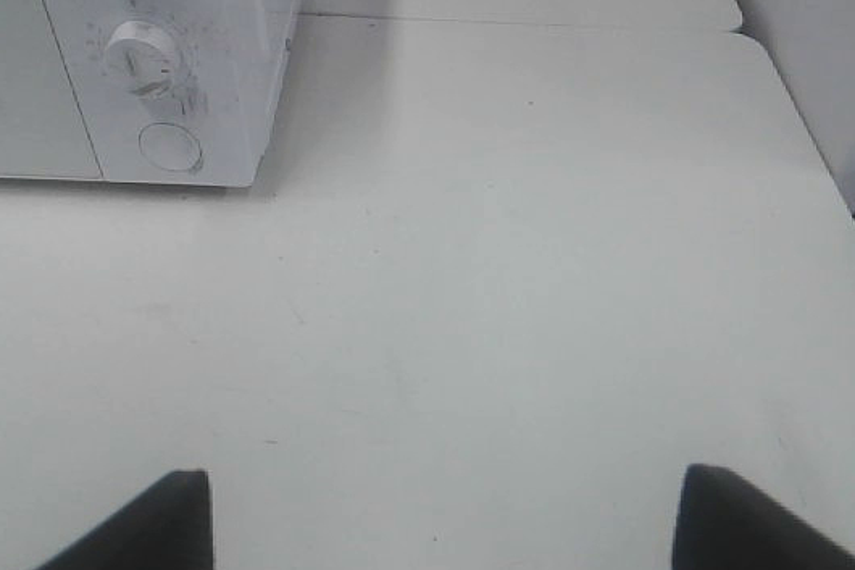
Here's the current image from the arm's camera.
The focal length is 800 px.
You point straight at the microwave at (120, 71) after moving 166mm left and 39mm up.
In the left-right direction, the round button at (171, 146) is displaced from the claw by 156mm left.
